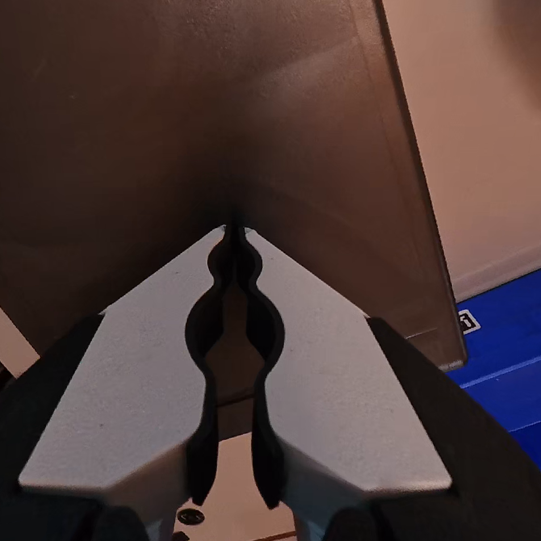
- What distance is the spot at <158, 289> from the camera at?
A: 10.1 centimeters
B: 6.0 centimeters
- A
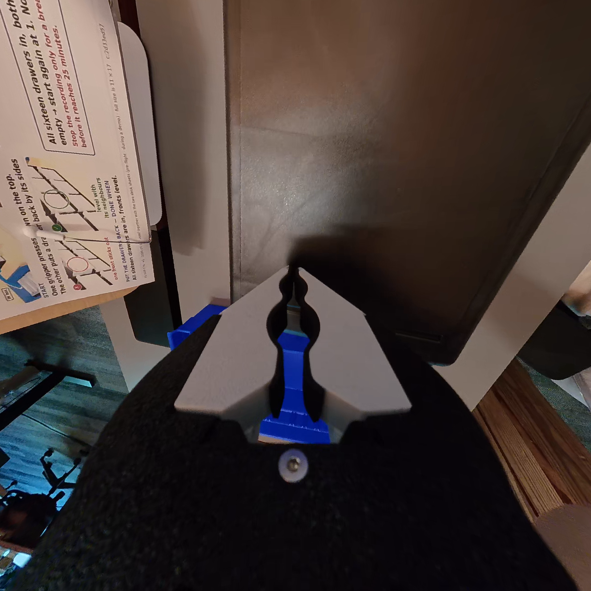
- What distance is the spot at <470, 94> from the camera at?
A: 10.0 centimeters
B: 6.1 centimeters
C: 3.8 centimeters
- A
